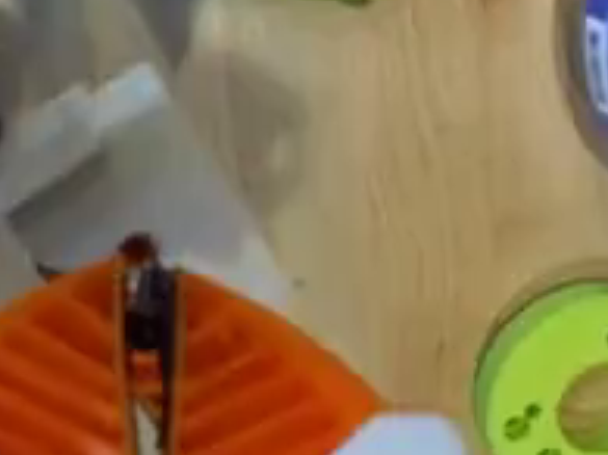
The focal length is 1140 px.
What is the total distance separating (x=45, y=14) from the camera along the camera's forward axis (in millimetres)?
384

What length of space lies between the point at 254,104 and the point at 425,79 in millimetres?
62

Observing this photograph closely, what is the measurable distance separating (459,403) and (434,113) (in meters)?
0.115

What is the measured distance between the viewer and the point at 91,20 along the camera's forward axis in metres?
0.388

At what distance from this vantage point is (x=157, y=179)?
0.223 meters

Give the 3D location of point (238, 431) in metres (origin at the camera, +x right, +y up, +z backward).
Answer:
(-0.010, -0.032, -0.177)

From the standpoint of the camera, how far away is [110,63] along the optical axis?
1.291 ft

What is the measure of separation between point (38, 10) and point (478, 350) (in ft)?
0.687

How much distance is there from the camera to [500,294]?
447 mm

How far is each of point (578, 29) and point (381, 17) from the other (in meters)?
0.064

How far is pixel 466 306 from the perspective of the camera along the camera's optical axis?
0.446 metres

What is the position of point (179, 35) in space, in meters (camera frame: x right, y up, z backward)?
(-0.044, 0.067, -0.396)

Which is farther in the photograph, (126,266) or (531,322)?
(531,322)

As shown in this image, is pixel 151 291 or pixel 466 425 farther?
pixel 466 425

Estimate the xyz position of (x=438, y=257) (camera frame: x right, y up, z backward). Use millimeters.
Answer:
(48, -11, -438)

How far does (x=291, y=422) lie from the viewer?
0.578 feet

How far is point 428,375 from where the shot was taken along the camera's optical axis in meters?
0.451

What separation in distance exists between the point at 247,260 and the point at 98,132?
0.042 meters

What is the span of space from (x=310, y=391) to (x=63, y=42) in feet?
0.789

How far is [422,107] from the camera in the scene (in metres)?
0.421
